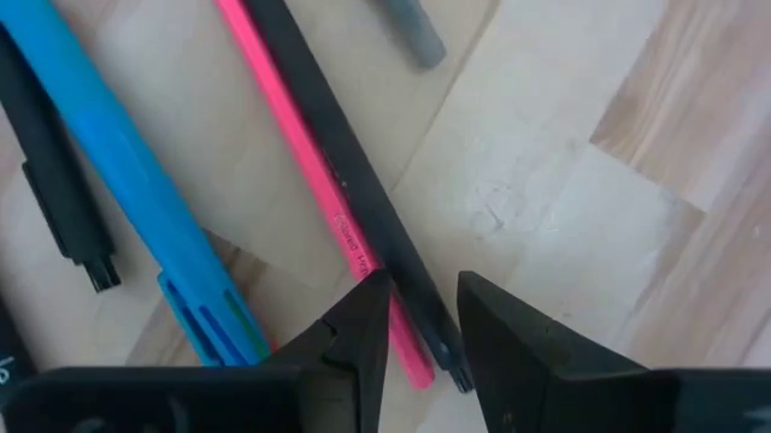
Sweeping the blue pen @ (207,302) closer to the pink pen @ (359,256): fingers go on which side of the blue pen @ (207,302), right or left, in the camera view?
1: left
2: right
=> 1
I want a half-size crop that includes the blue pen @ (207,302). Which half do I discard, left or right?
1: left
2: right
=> 2
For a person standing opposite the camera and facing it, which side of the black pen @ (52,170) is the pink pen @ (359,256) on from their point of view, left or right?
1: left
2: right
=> 1
